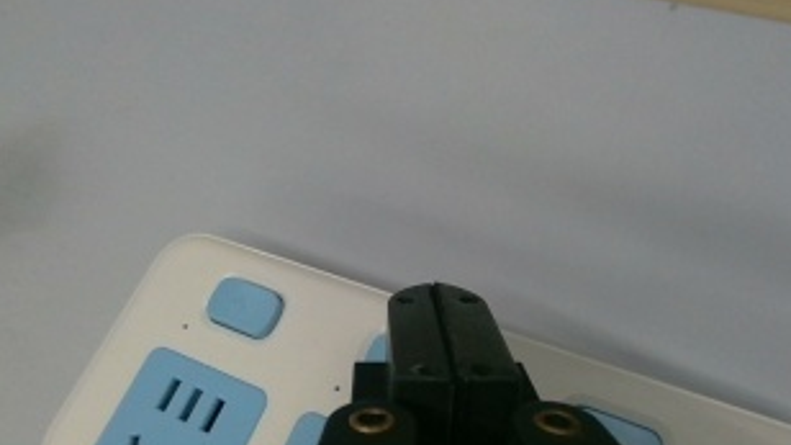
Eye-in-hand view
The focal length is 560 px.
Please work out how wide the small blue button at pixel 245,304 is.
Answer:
Close to 1.2 centimetres.
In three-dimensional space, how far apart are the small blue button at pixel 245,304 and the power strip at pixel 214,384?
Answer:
The distance is about 2.0 centimetres.
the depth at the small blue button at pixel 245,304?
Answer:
Roughly 13.3 centimetres from the viewpoint.
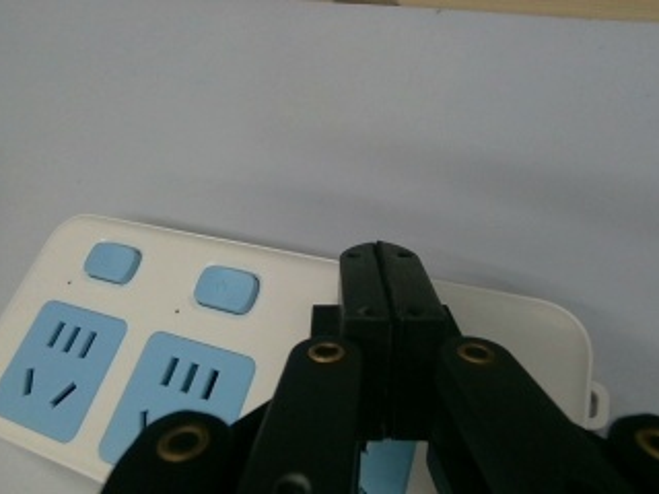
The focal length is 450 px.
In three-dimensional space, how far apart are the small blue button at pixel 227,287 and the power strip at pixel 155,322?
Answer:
The distance is about 2.3 centimetres.
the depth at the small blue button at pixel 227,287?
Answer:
Roughly 12.5 centimetres from the viewpoint.
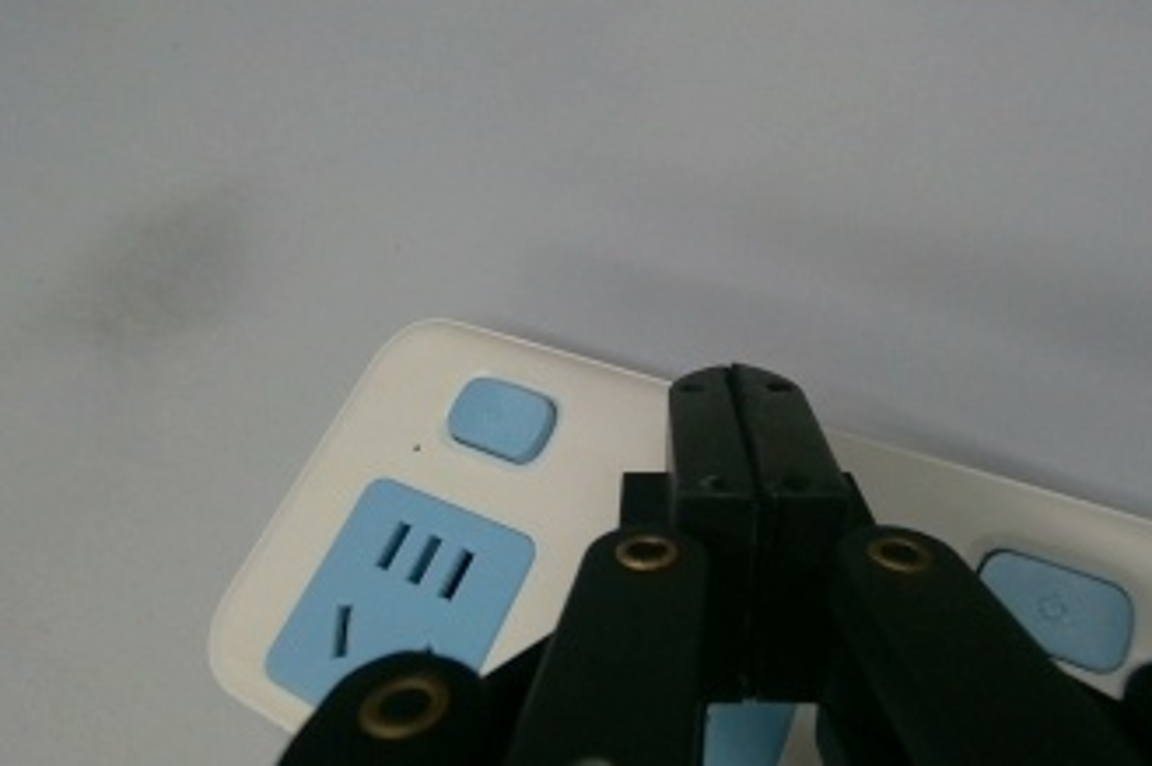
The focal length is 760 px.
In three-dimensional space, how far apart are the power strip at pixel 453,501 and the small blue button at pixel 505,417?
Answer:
The distance is about 1.6 centimetres.
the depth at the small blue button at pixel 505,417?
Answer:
Roughly 12.6 centimetres from the viewpoint.
